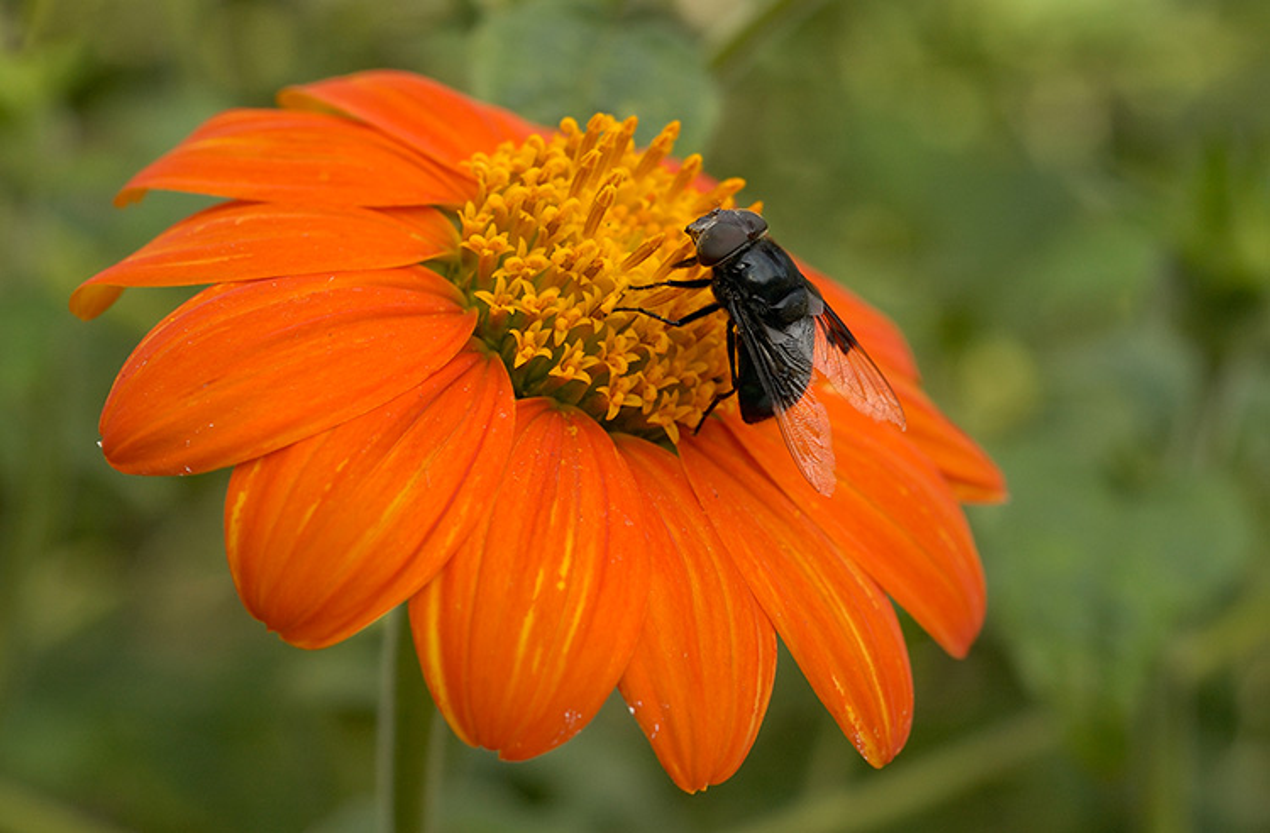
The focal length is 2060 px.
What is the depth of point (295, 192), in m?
0.139
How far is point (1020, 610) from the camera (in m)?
0.167
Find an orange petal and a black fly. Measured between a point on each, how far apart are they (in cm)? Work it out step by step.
Orange petal: at (268, 249), depth ≈ 13.3 cm
Black fly: at (778, 341), depth ≈ 14.5 cm
Difference in the image plane ≈ 3.4 cm
Depth difference = 14.5 − 13.3 = 1.2 cm
Straight-line distance = √(difference in the image plane² + depth difference²) = √(3.4² + 1.2²) = 3.6 cm
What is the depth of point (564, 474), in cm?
12.9
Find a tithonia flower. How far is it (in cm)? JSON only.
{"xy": [525, 430], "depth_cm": 13.2}
